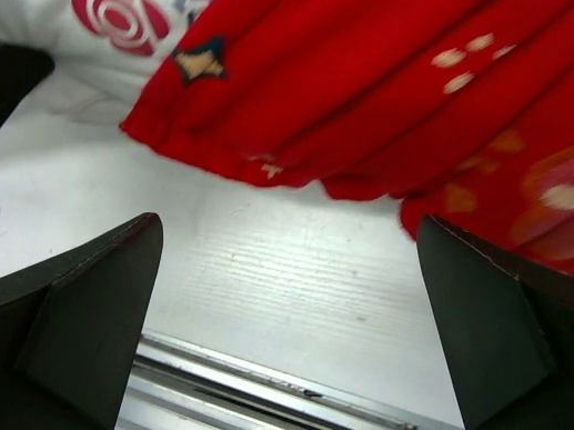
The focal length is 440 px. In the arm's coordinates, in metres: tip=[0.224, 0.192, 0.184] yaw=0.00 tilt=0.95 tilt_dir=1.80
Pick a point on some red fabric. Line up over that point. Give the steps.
Red fabric: at (453, 68)
Where the gripper would land: (344, 201)
Offset right in the picture: about 0.058 m
Offset up in the picture: about 0.056 m
Picture right, in the arm's axes = (cos(yaw), sin(yaw)) = (cos(0.00), sin(0.00)) = (1.000, 0.000)
Picture up, in the arm's axes = (-sin(yaw), cos(yaw)) = (0.000, 1.000)
Move = offset right * picture right + offset up * picture up = 0.058 * (1.000, 0.000) + 0.056 * (0.000, 1.000) = (0.058, 0.056) m
Target = tip + move = (0.224, 0.192) + (0.058, 0.056) = (0.282, 0.248) m
Length of the move = sqrt(0.058^2 + 0.056^2) = 0.081 m
Lined up to begin with (within 0.02 m)? 0.081 >= 0.02, so no
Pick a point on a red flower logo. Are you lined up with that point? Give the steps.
Red flower logo: at (116, 13)
Where the gripper would land: (344, 201)
Offset right in the picture: about -0.084 m
Offset up in the picture: about 0.086 m
Picture right, in the arm's axes = (cos(yaw), sin(yaw)) = (cos(0.00), sin(0.00)) = (1.000, 0.000)
Picture up, in the arm's axes = (-sin(yaw), cos(yaw)) = (0.000, 1.000)
Move = offset right * picture right + offset up * picture up = -0.084 * (1.000, 0.000) + 0.086 * (0.000, 1.000) = (-0.084, 0.086) m
Target = tip + move = (0.224, 0.192) + (-0.084, 0.086) = (0.140, 0.278) m
Length of the move = sqrt((-0.084)^2 + 0.086^2) = 0.120 m
Lined up (within 0.02 m)? 0.120 >= 0.02, so no
